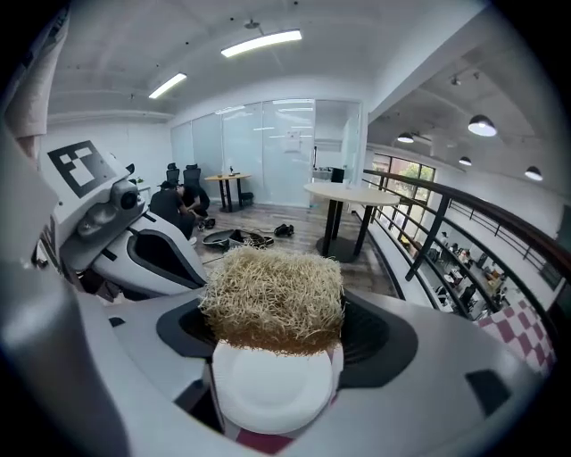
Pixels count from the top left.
Question: Guess how far pixel <199, 168> is from the lens.
[A] 10.4 ft
[B] 5.0 ft
Answer: A

Question: How far is pixel <303, 143> from pixel <226, 103>?
[A] 22.4 ft
[B] 7.2 ft
[C] 4.1 ft
[D] 12.7 ft
Answer: B

Question: Can you measure pixel <298, 148> to pixel <277, 105>?
[A] 1.6 ft
[B] 3.5 ft
[C] 7.4 ft
Answer: B

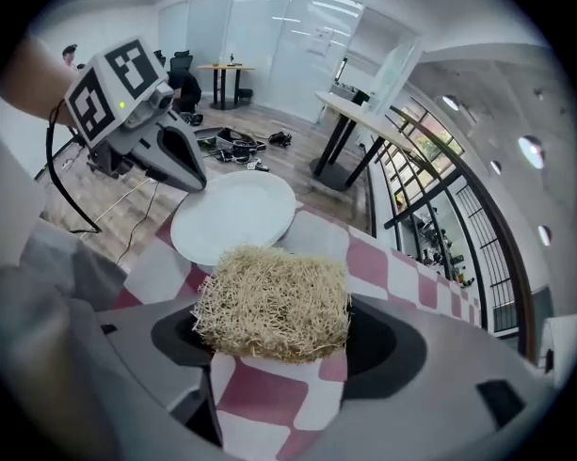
Question: Guess how far pixel <377, 108> is from the lens.
[A] 4.1 ft
[B] 2.9 ft
[C] 2.0 ft
[D] 5.8 ft
Answer: D

Question: How far is pixel <348, 221> from pixel <332, 201>?
[A] 0.8 ft
[B] 0.5 ft
[C] 1.5 ft
[D] 0.3 ft
Answer: A

Question: Can you measure pixel <414, 192> to pixel <387, 228>?
[A] 22.5 ft
[B] 32.3 ft
[C] 46.3 ft
[D] 66.5 ft
Answer: A

